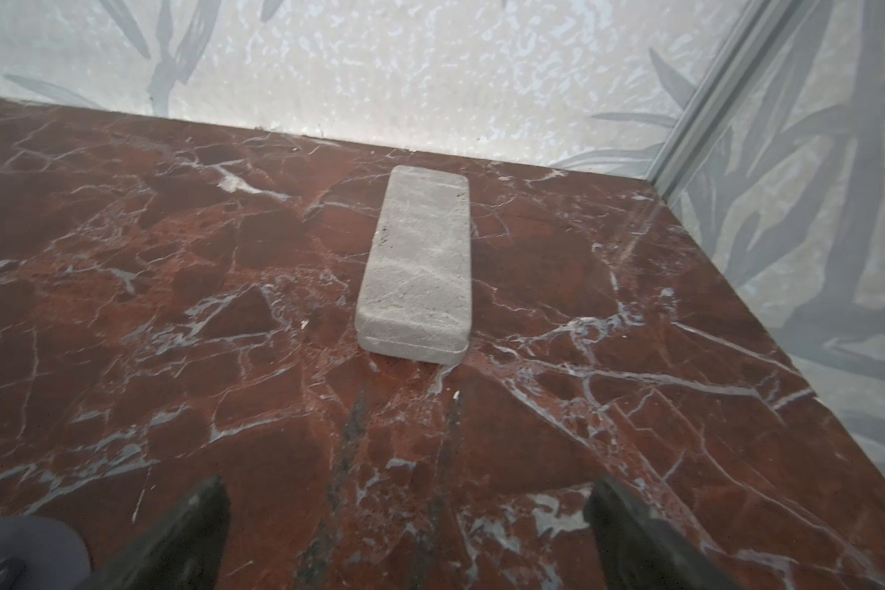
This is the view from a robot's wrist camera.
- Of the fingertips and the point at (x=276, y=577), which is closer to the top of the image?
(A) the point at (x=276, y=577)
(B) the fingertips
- B
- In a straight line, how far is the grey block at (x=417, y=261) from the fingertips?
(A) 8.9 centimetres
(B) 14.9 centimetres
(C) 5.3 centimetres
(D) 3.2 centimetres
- B
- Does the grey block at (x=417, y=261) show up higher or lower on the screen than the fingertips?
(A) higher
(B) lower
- A
